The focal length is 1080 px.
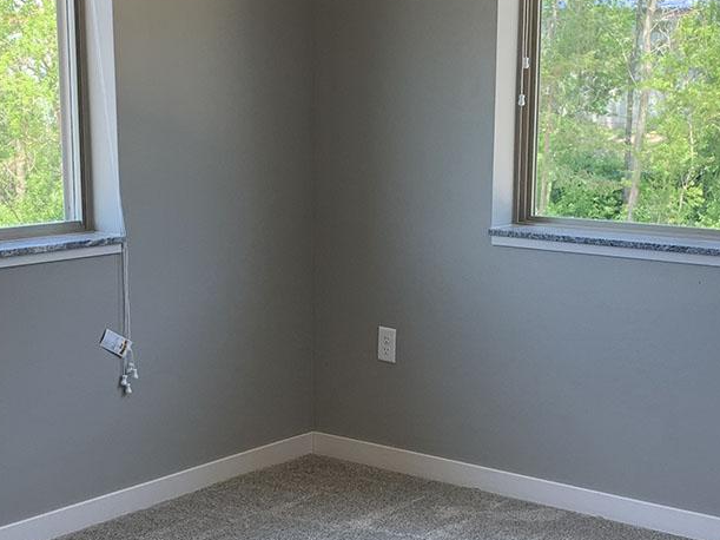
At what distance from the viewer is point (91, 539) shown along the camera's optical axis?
3.17 meters

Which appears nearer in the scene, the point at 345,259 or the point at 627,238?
the point at 627,238

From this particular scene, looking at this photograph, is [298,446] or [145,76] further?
[298,446]

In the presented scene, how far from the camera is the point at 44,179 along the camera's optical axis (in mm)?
3214

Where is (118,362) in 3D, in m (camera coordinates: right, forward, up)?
(-0.74, 3.31, -0.28)

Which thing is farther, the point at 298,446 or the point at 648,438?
the point at 298,446

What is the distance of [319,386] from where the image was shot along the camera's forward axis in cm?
394

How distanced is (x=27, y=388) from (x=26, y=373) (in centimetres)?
4

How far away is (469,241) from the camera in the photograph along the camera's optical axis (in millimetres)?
3511

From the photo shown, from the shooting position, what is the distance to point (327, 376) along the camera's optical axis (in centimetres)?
392

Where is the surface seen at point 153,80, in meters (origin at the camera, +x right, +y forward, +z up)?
(-0.63, 3.29, 0.58)

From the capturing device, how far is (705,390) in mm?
3130

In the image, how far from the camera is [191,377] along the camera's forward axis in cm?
354

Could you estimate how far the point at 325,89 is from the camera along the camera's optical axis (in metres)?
3.76

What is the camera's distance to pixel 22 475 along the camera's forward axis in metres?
3.10

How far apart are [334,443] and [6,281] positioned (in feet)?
4.64

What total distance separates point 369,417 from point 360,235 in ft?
2.14

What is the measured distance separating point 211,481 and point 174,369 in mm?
421

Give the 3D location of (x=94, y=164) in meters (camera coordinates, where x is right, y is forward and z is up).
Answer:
(-0.81, 3.29, 0.32)

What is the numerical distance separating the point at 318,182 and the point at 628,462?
1430 mm

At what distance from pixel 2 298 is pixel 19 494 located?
0.57 m
